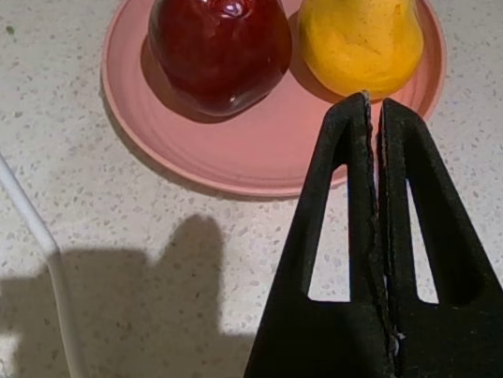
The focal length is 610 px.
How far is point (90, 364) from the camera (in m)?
0.281
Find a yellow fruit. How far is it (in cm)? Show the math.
Location: (357, 17)
Opposite edges: (300, 29), (417, 20)
Span in pixels = √((417 - 300)² + (29 - 20)²) = 117 px
True span ≈ 6.4 cm
Depth = focal length · true span / span in pixels = 610 · 6.4 / 117 = 33.4 cm
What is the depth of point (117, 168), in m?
0.337
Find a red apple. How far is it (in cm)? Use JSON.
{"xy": [219, 40], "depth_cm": 29.2}
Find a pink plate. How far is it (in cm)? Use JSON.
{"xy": [244, 155], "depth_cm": 33.8}
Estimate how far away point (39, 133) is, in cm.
34.7
